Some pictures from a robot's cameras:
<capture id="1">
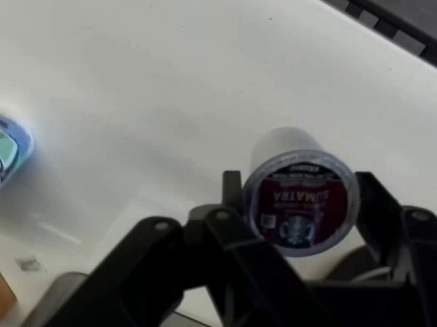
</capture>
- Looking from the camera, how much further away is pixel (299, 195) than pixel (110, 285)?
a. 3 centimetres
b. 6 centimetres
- b.
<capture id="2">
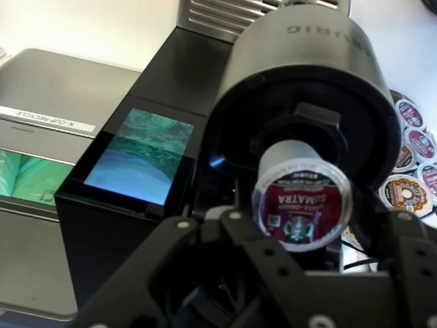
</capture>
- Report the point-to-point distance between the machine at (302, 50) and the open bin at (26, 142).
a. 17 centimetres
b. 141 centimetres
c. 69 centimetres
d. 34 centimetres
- d.
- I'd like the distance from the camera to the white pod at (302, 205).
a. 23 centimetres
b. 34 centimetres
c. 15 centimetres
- c.
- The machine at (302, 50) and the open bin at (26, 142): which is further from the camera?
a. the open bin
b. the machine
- a.
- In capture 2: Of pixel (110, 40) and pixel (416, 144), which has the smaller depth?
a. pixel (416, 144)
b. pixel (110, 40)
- a.
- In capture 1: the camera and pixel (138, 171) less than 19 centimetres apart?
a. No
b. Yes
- a.
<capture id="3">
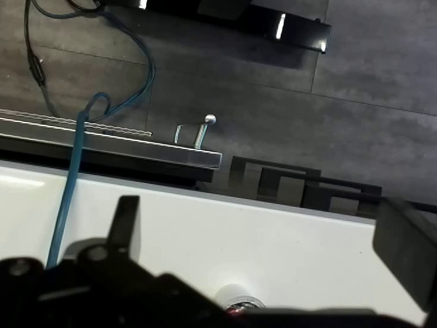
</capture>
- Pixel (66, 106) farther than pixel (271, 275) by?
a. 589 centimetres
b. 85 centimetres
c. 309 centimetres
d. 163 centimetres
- b.
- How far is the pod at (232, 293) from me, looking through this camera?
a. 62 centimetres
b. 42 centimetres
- b.
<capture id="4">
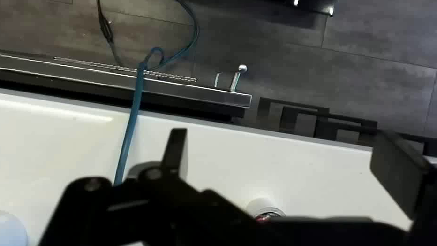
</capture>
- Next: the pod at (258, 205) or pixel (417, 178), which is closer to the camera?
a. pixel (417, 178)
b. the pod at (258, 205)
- a.
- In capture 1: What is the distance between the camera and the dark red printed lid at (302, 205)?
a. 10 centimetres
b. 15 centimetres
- b.
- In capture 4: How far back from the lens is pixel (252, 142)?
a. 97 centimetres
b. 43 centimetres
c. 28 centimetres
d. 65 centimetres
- b.
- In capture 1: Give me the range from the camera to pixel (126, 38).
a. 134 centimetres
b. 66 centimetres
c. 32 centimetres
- c.
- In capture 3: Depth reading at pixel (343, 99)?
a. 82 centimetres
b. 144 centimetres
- b.
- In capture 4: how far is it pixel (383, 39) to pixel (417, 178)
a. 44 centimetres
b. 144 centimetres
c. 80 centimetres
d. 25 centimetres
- b.
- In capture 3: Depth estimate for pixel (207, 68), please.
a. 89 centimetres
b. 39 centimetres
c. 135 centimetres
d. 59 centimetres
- c.
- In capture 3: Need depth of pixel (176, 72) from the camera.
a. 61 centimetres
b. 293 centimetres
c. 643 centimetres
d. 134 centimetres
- d.
